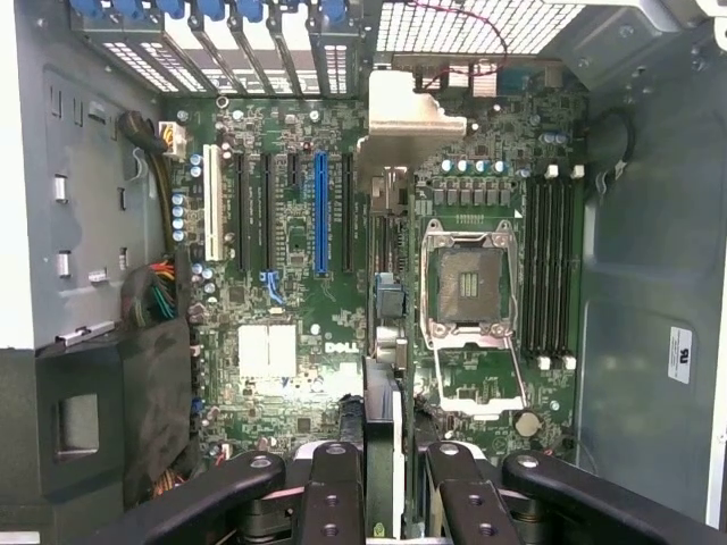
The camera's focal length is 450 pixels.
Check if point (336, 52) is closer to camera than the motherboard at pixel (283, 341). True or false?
True

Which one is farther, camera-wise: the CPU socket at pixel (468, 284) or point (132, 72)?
Probably the CPU socket at pixel (468, 284).

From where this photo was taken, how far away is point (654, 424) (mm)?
That's 266 millimeters.

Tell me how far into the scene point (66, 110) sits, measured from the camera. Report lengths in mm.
I'd say 229 millimeters.

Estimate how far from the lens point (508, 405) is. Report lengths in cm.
Depth: 31.3 centimeters.

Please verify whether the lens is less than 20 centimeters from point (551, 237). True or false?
False

